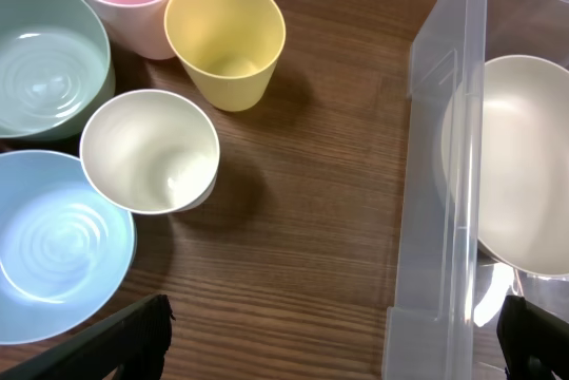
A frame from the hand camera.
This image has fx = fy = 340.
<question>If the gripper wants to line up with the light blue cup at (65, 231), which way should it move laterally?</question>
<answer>Left</answer>
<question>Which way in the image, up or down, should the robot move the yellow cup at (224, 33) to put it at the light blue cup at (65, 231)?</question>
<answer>Down</answer>
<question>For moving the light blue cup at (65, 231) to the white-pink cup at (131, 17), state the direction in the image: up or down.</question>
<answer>Up</answer>
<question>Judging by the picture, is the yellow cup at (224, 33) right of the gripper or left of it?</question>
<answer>Left</answer>
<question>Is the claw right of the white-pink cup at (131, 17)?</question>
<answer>Yep</answer>
